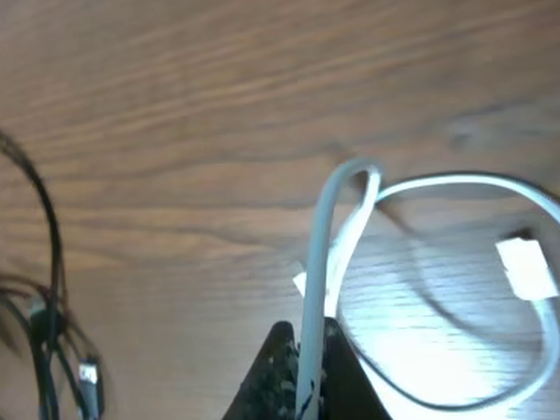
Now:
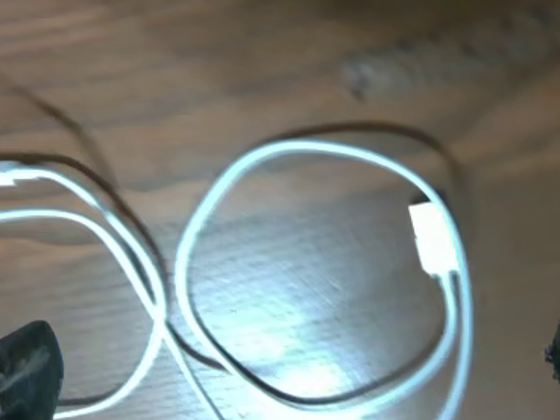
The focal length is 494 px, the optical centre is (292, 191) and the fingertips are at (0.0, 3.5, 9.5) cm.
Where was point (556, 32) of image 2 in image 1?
out of view
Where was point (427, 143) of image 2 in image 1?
[529, 184]
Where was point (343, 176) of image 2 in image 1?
[444, 212]
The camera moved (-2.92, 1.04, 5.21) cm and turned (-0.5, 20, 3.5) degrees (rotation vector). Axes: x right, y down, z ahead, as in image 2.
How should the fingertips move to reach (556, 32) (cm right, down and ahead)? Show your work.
In image 1: out of view, so can't triangulate
Estimated depth: about 16.8 cm
Right of the camera = (x - centre x) * depth / focal length = (556 - 292) * 16.8 / 494 = 9.0 cm
Down from the camera = (y - centre y) * depth / focal length = (32 - 191) * 16.8 / 494 = -5.4 cm
Offset = (right, down, depth) - fingertips = (9.0, -5.4, 16.8) - (0.0, 3.5, 9.5) = (9.0, -8.9, 7.3) cm
Between the fingers? no
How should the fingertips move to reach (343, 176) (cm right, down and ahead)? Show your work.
In image 1: (444, 212)
Lens distortion: small
Without the rotation = (444, 212) rotated by (0.5, -20, -3.5) degrees = (268, 203)
Disparity in x = 268 - 343 = -75 px
Pixels from centre = 268 - 292 = -24 px
Depth = (focal length * move right - pixels from centre * move ahead) / disparity = (494 * (-2.92) - (-24) * 5.21) / (-75) = (-1442.48 - (-125.04)) / (-75) = -1317.44 / (-75) = 17.6 cm
Right of the camera = (x - centre x) * depth / focal length = (343 - 292) * 17.6 / 494 = 1.8 cm
Down from the camera = (y - centre y) * depth / focal length = (176 - 191) * 17.6 / 494 = -0.5 cm
Offset = (right, down, depth) - fingertips = (1.8, -0.5, 17.6) - (0.0, 3.5, 9.5) = (1.8, -4.0, 8.1) cm
Between the fingers? no
